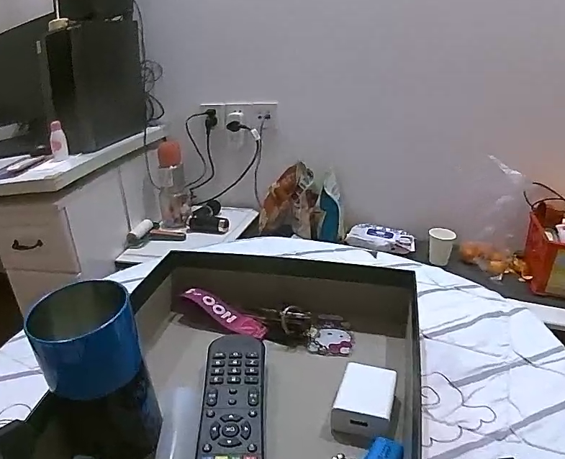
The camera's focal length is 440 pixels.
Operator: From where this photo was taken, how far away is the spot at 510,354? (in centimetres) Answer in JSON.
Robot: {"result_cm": 35.3}
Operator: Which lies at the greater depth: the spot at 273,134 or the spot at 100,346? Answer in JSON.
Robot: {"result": "spot at 273,134"}
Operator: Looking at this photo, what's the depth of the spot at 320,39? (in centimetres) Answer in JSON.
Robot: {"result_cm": 116.4}
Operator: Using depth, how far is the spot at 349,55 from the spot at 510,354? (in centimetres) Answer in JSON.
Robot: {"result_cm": 100.1}
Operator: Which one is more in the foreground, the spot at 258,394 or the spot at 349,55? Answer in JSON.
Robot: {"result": "spot at 258,394"}
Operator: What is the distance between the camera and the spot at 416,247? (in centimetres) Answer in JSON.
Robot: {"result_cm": 124.7}
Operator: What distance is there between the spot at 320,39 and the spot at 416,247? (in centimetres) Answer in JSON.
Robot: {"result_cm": 65.2}
